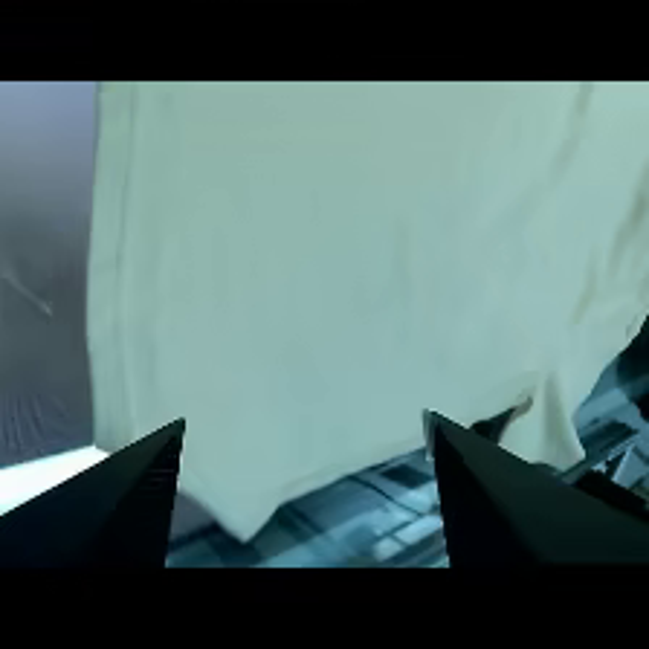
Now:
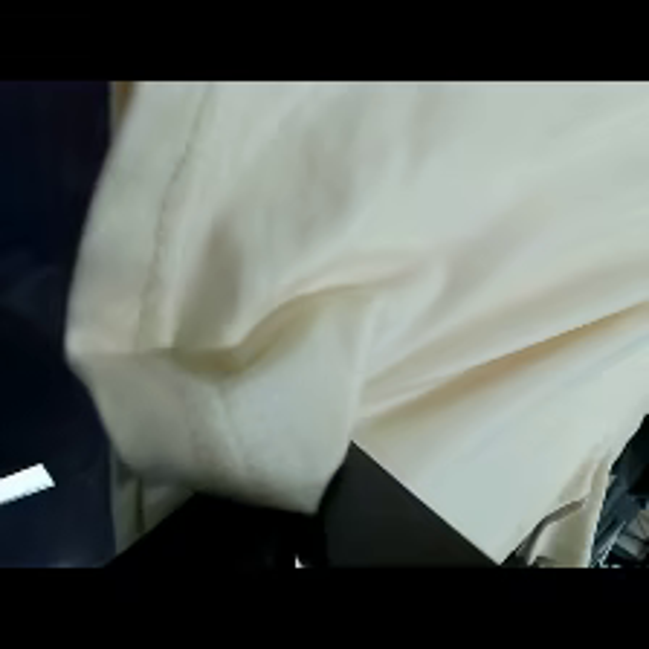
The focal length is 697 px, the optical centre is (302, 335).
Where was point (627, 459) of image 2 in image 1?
[637, 356]
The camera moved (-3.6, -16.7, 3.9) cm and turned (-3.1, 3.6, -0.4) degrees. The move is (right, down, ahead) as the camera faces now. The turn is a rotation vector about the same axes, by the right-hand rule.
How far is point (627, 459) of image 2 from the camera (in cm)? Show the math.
Match in image 1: (637, 356)
Lens distortion: small
Corrected for the turn = (637, 356) rotated by (3.1, -3.6, 0.4) degrees = (585, 320)
Disparity in y = 320 - 459 = -139 px
Pixels from centre = 320 - 335 = -15 px
Depth = (focal length · move down - pixels from centre · move ahead) / disparity = (697 · (-16.7) - (-15) · 3.9) / (-139) = (-11639.9 - (-58.5)) / (-139) = -11581.4 / (-139) = 83.3 cm
